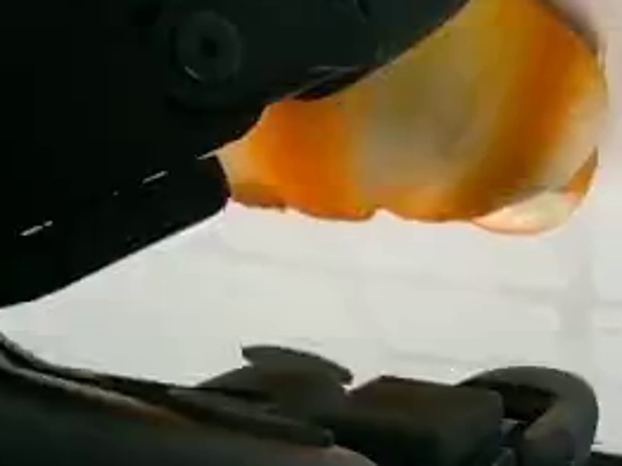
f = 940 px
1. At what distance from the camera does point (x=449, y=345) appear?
39.2 cm
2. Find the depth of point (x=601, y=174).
24.6 cm
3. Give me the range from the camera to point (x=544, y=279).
31.2 cm
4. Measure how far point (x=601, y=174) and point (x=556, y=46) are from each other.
6.9 cm
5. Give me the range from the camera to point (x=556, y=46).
18.8 cm
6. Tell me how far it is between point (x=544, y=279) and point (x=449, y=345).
8.9 cm
